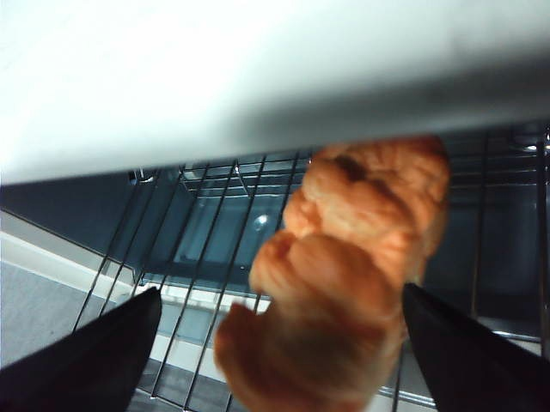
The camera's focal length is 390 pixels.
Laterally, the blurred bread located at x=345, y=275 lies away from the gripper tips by 1.9 cm to the right.
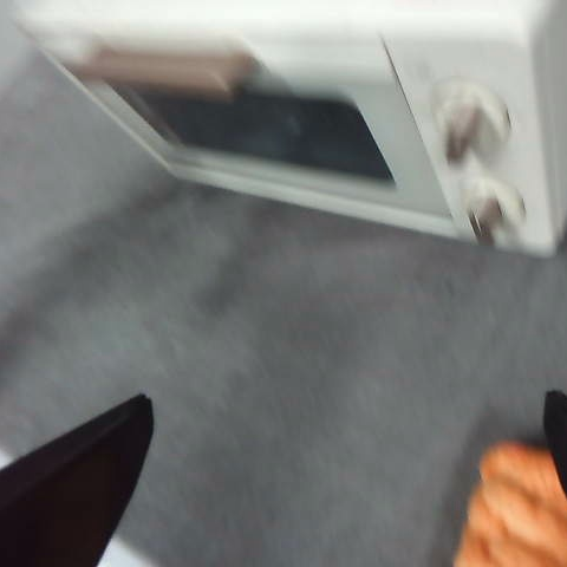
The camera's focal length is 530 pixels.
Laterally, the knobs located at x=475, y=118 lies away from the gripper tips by 5.7 cm to the right.
